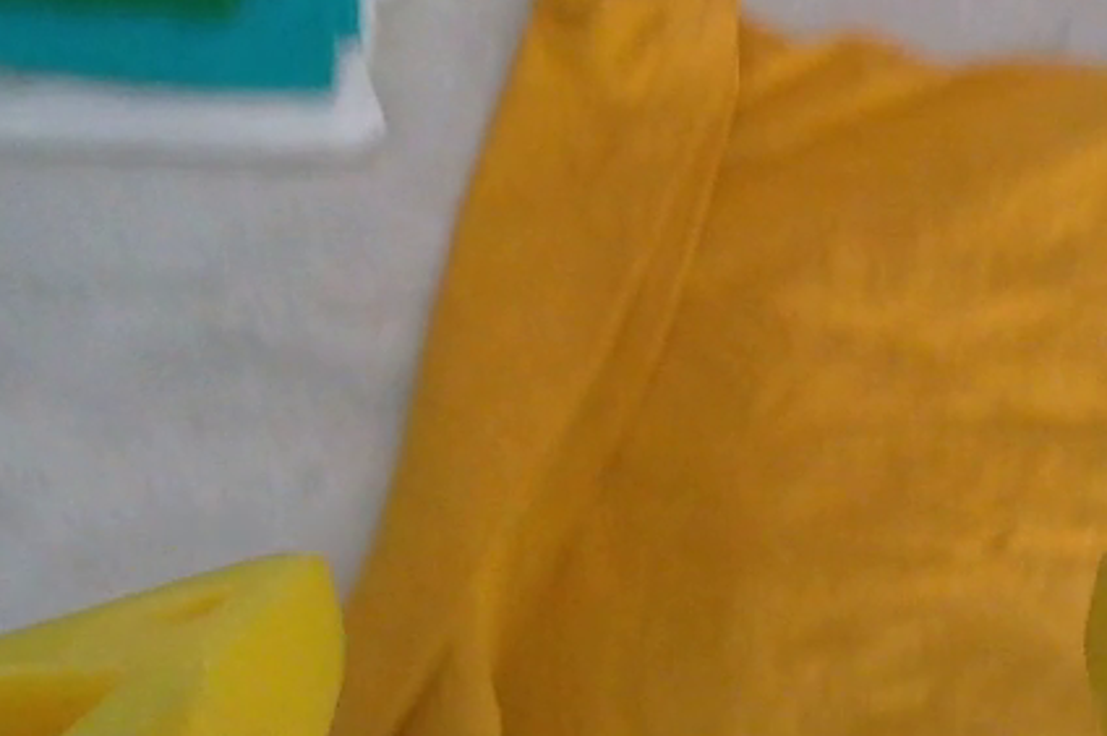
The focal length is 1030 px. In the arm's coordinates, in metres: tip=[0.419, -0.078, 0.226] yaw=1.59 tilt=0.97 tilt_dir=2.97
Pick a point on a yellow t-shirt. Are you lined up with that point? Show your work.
Yellow t-shirt: pixel (839, 335)
Spot straight below the gripper: (511, 707)
Offset right in the image: about 0.090 m
Offset up in the image: about 0.104 m
Image right, in the arm's axes = (cos(yaw), sin(yaw)) = (cos(1.59), sin(1.59)) = (-0.019, 1.000)
Image up, in the arm's axes = (-sin(yaw), cos(yaw)) = (-1.000, -0.019)
Move = offset right * image right + offset up * image up = 0.090 * (-0.019, 1.000) + 0.104 * (-1.000, -0.019) = (-0.106, 0.088) m
Goal = tip + move = (0.419, -0.078) + (-0.106, 0.088) = (0.313, 0.010) m
Length of the move = sqrt((-0.106)^2 + 0.088^2) = 0.138 m
Lined up (within 0.02 m)? 0.138 >= 0.02, so no
